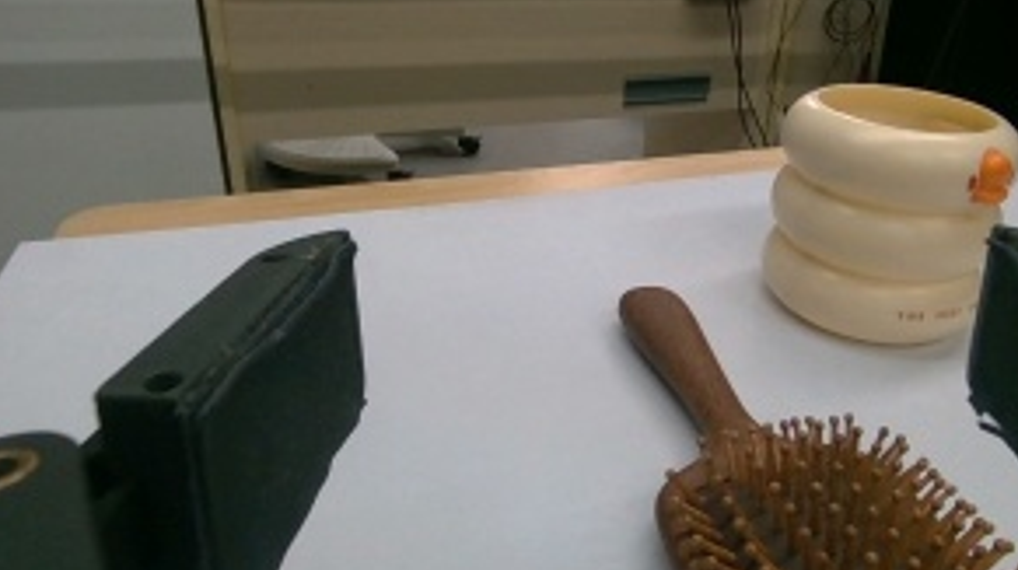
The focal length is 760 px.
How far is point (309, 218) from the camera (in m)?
0.439
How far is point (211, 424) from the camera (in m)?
0.064
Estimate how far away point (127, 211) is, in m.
0.479
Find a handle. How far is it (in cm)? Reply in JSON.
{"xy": [662, 330], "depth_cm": 31.5}
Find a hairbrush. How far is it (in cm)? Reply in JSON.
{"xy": [823, 536], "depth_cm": 19.6}
